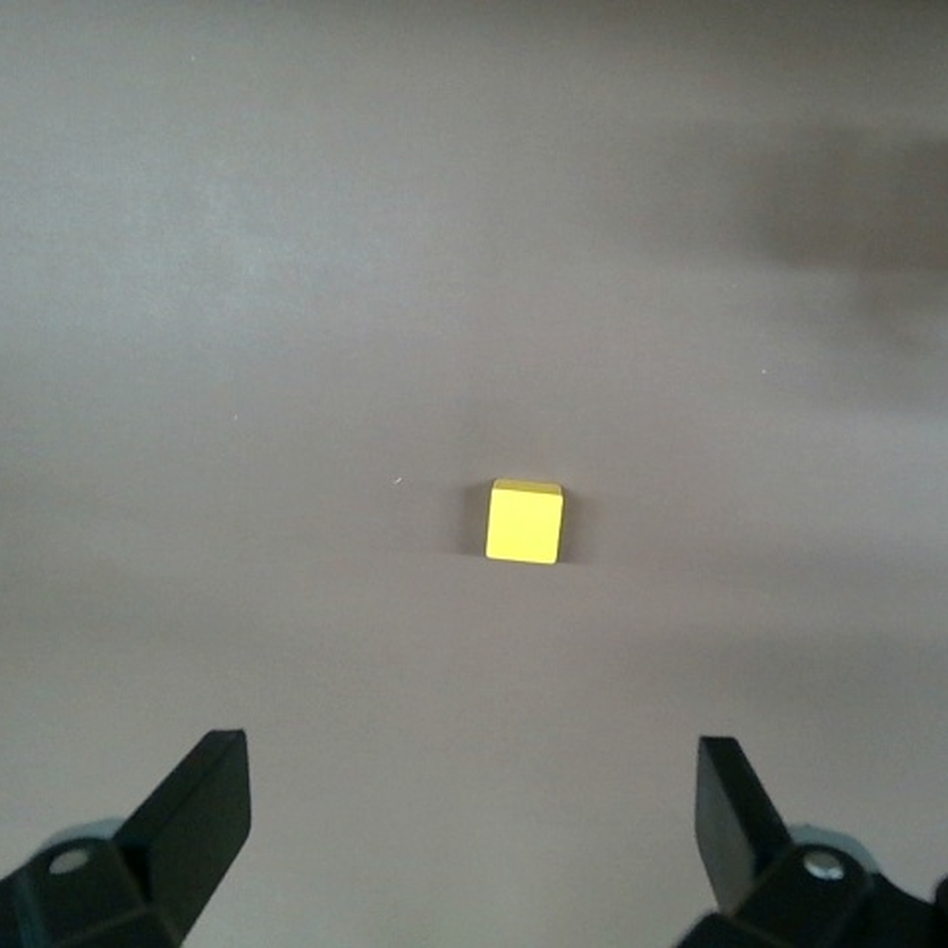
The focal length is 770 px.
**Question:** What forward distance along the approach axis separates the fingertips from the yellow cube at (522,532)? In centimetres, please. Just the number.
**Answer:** 37.3

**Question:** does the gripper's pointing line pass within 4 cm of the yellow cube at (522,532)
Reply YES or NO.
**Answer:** YES

